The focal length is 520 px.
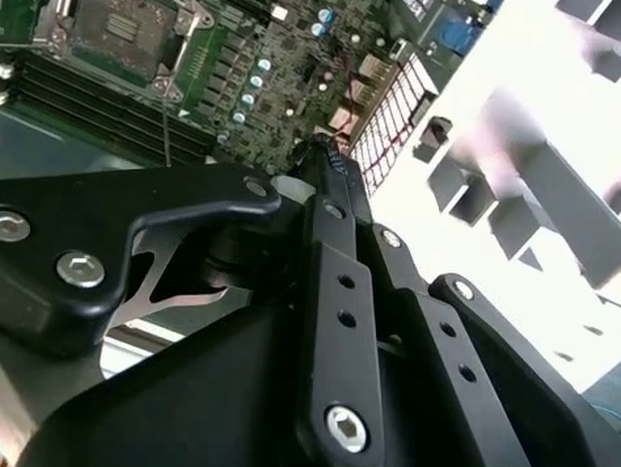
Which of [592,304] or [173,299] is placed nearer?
[173,299]

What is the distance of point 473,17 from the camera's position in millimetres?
214

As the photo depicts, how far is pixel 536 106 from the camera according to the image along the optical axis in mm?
368

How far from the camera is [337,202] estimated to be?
128 millimetres

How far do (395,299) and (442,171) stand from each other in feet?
0.990

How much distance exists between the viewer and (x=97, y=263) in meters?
0.076

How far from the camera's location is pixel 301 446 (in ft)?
0.206

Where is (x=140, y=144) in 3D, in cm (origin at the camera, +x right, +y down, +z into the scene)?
(-12.3, -6.4, 36.8)

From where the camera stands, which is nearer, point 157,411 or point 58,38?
point 157,411

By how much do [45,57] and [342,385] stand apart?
34.5cm

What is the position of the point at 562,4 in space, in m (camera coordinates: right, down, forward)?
(0.160, -0.145, 0.326)

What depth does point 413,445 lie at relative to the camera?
79 millimetres

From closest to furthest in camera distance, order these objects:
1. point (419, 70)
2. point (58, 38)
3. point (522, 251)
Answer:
point (419, 70) < point (58, 38) < point (522, 251)

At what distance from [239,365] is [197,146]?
0.311 m

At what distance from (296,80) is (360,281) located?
0.882 feet

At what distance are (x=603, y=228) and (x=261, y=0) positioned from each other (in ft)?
0.795

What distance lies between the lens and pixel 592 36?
0.340 m

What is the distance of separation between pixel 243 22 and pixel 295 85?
0.053 m

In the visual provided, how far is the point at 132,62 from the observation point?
33.3 centimetres

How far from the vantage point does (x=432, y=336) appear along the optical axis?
0.093 meters

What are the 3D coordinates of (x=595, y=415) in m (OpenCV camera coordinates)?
(0.052, 0.033, 0.098)

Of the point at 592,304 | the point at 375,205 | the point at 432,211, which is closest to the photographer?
the point at 375,205

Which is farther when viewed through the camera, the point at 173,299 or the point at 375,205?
the point at 375,205
